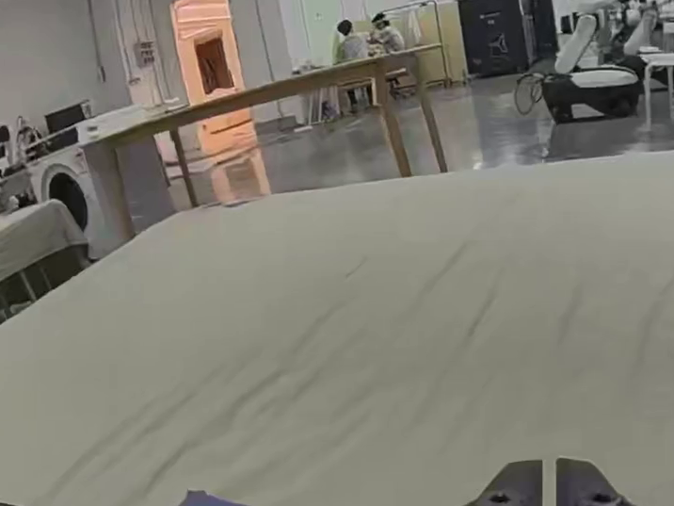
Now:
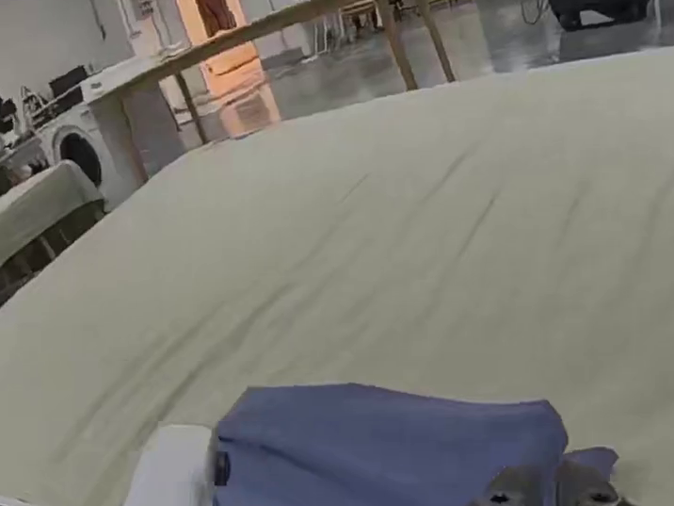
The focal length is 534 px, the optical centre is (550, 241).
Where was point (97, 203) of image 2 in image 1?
[81, 248]
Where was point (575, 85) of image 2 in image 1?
[573, 185]
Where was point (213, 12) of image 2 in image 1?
[212, 69]
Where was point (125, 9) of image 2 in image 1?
[127, 56]
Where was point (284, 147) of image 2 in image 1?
[277, 220]
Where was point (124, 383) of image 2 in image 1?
[107, 448]
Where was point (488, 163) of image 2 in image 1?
[485, 261]
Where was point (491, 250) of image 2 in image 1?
[490, 352]
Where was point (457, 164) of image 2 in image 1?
[454, 259]
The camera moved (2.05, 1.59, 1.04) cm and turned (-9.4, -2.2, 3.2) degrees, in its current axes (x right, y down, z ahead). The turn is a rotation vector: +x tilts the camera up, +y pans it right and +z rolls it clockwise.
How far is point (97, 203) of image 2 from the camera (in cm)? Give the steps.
In image 1: (81, 248)
Lens distortion: too large to triangulate
Estimated depth ≈ 163.1 cm
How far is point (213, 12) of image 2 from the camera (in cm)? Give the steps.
In image 1: (212, 69)
Lens distortion: too large to triangulate
Estimated depth ≈ 624.7 cm
